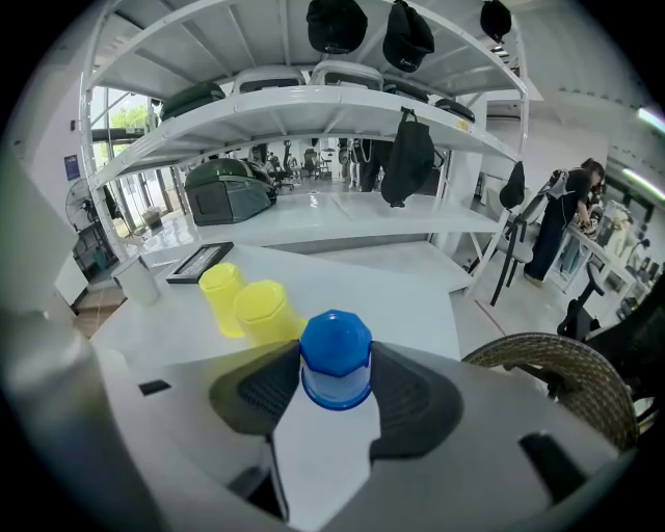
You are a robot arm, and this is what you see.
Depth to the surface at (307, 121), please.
578mm

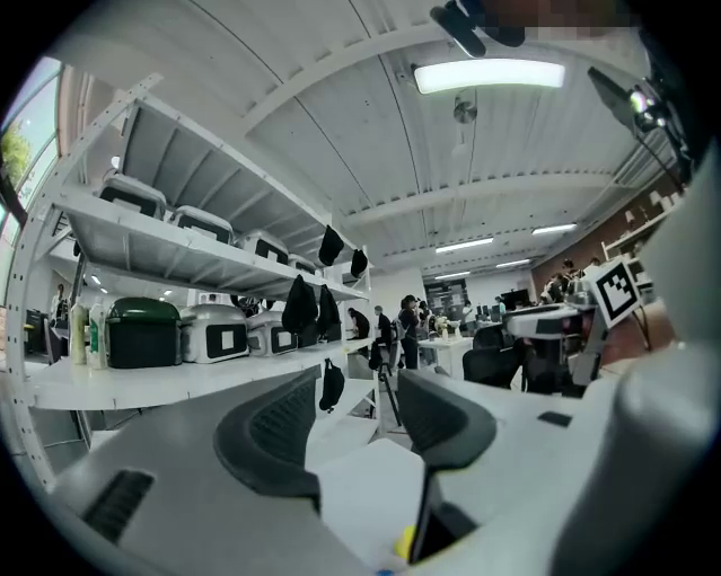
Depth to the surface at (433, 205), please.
2267mm

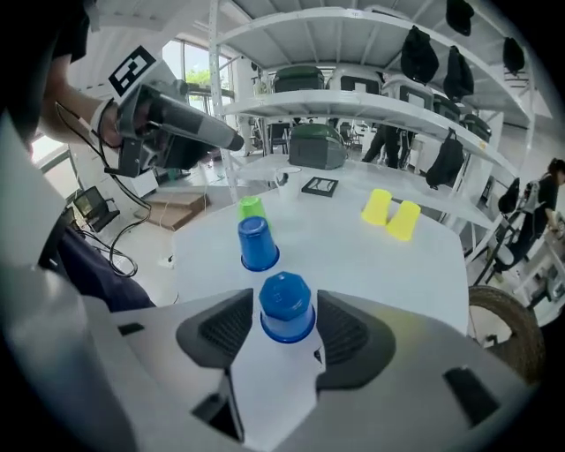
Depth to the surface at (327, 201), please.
411mm

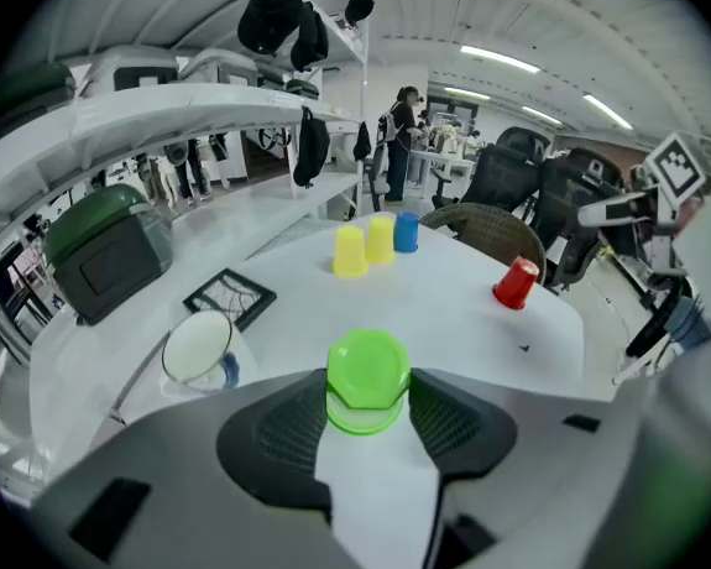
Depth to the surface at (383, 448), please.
154mm

